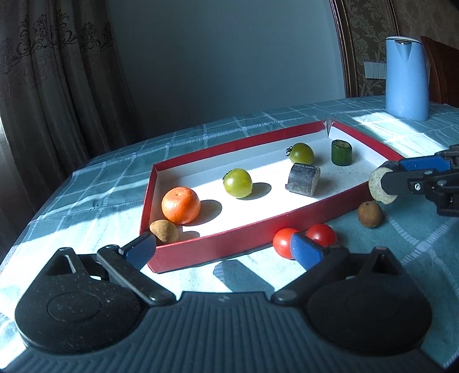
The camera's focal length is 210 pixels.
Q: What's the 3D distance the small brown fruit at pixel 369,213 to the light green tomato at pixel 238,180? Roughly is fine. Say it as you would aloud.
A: One hundred forty-five millimetres.
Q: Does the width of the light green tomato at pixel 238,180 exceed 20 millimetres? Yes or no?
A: Yes.
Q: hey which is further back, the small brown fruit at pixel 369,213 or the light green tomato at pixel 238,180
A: The light green tomato.
